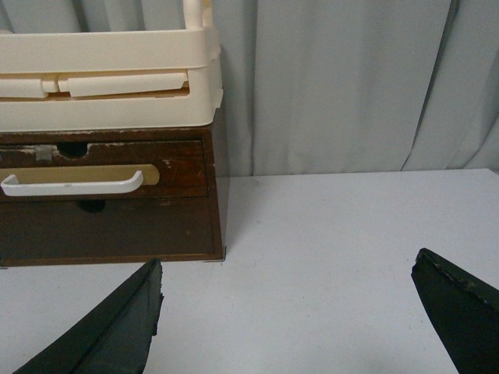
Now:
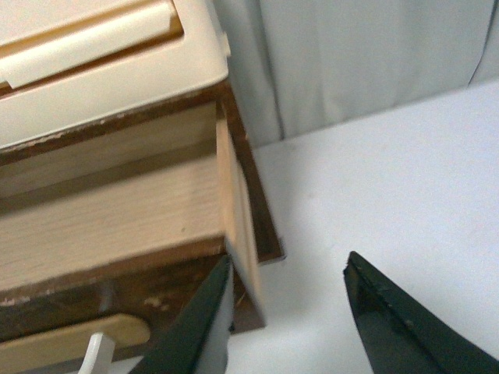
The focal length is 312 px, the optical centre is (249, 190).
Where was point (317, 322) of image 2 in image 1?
[232, 309]
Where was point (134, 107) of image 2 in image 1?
[145, 127]
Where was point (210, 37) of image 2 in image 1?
[204, 98]
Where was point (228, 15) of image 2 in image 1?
[230, 75]
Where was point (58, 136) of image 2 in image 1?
[89, 133]
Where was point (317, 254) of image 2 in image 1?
[249, 265]
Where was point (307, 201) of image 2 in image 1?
[255, 226]
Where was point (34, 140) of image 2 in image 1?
[71, 131]
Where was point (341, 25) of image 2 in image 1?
[311, 103]
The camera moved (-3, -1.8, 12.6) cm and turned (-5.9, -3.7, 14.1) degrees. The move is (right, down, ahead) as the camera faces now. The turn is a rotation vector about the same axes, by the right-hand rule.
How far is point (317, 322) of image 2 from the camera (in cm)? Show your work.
Same point in image 1: (232, 309)
Lens distortion: small
Without the rotation = (232, 309) rotated by (5.9, 3.7, -14.1) degrees = (277, 272)
Shift in y = 272 - 322 = -50 px
Pixels from centre = 272 - 190 = 82 px
Depth = (focal length * move down - pixels from centre * move ahead) / shift = (312 * (-1.8) - 82 * 12.6) / (-50) = (-561.6 - 1033.2) / (-50) = -1594.8 / (-50) = 31.9 cm
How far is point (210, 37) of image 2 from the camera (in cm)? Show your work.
Same point in image 1: (204, 98)
Lens distortion: small
Without the rotation = (204, 98) rotated by (5.9, 3.7, -14.1) degrees = (198, 75)
Shift in y = 75 - 37 = 38 px
Pixels from centre = 75 - 190 = -115 px
Depth = (focal length * move down - pixels from centre * move ahead) / shift = (312 * (-1.8) - (-115) * 12.6) / 38 = (-561.6 - (-1449)) / 38 = 887.4 / 38 = 23.4 cm
